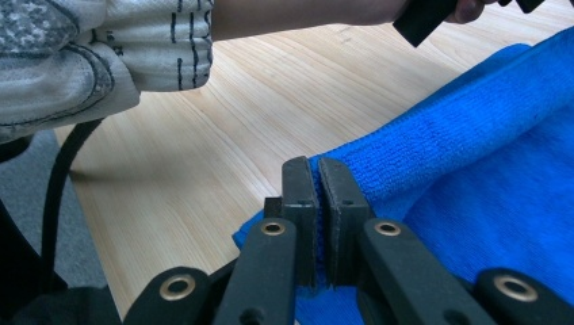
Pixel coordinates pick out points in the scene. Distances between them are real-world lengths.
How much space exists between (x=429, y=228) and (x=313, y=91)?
15.8cm

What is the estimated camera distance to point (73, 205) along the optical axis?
3.211ft

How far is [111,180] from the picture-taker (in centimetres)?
22.6

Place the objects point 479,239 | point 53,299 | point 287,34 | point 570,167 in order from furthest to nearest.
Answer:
1. point 287,34
2. point 53,299
3. point 570,167
4. point 479,239

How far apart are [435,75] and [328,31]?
136mm

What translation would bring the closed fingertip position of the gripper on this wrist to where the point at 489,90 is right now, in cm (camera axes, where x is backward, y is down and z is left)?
(-5.1, -4.7, -10.4)

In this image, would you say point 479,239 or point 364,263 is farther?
point 479,239

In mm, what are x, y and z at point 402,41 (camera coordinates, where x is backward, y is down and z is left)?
(-323, -133, -128)

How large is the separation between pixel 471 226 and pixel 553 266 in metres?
0.043

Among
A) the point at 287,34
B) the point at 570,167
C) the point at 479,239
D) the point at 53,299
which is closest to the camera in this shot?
the point at 479,239

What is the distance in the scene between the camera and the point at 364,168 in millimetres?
126

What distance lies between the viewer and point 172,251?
7.29 inches

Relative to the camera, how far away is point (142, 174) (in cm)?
22.8

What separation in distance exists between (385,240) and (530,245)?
0.540ft

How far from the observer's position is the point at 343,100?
0.266 m

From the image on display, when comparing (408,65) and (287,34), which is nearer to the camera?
(408,65)

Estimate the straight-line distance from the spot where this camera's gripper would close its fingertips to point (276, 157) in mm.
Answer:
117

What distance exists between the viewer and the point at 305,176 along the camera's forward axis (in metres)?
0.093

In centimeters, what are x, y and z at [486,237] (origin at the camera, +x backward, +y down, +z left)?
(-17.5, 4.5, -12.0)

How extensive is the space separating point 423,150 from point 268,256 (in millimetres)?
105

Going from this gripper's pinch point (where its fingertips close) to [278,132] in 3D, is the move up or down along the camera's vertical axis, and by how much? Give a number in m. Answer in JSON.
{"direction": "up", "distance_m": 0.032}

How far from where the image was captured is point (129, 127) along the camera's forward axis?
26.5 centimetres

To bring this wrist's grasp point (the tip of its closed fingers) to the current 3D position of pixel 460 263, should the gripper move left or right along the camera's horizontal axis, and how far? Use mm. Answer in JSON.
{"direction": "right", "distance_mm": 90}

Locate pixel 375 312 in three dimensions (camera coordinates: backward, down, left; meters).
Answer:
(-0.064, 0.033, -0.019)

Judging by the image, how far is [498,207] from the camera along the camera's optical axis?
7.35 inches

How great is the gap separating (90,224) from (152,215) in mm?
44

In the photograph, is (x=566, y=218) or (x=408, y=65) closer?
(x=566, y=218)
